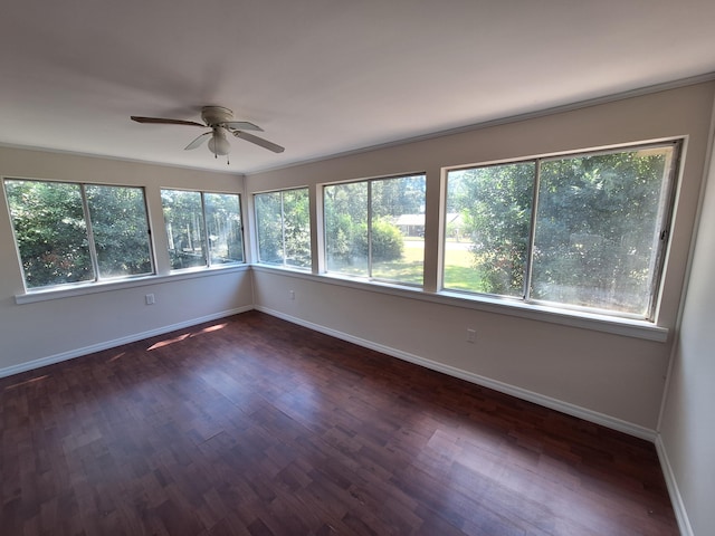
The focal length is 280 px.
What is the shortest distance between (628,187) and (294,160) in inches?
134

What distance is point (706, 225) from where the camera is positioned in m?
1.57

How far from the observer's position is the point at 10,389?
106 inches

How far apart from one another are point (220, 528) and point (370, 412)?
1191 millimetres

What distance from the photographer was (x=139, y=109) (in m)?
1.97

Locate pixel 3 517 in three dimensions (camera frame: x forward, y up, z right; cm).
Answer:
(151, -134, -190)

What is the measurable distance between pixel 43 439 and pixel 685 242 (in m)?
4.57

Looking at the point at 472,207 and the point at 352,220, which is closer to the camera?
the point at 472,207

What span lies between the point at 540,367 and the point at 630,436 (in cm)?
66

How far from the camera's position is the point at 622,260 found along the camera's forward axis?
79.6 inches

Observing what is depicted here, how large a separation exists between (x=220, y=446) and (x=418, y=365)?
6.40 ft

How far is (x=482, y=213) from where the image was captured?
2.59 meters

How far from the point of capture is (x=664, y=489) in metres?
1.62

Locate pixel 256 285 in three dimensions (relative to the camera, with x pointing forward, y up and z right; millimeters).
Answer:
(4957, -306, -1788)

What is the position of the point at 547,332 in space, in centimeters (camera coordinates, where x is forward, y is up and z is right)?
(226, -52, 154)

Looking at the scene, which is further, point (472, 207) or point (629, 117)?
point (472, 207)

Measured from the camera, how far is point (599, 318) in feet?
6.70

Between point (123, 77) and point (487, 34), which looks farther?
point (123, 77)

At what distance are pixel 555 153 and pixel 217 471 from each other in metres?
3.24

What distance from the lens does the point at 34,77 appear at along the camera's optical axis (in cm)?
150

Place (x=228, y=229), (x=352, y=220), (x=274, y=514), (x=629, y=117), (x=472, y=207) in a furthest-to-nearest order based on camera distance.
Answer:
(x=228, y=229)
(x=352, y=220)
(x=472, y=207)
(x=629, y=117)
(x=274, y=514)

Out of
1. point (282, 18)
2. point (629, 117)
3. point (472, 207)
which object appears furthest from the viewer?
point (472, 207)

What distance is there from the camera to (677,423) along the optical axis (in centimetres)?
166
